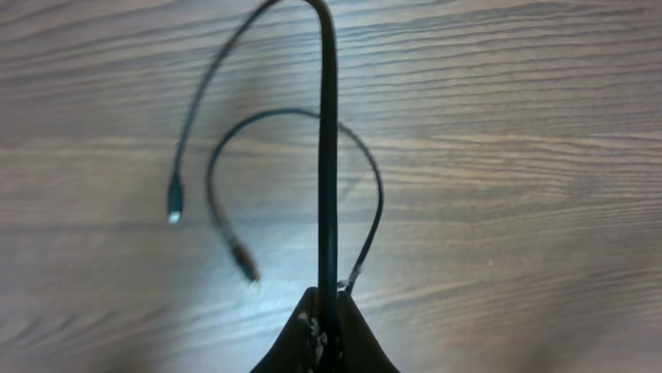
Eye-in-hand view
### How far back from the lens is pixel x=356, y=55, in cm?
roughly 28.9 cm

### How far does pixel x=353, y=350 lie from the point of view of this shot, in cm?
roughly 6.1 cm

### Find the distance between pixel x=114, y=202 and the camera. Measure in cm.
roughly 29.1 cm

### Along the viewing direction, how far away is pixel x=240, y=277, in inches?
roughly 13.0 in

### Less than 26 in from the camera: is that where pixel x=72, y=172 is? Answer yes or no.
yes

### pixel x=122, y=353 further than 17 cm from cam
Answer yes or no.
yes

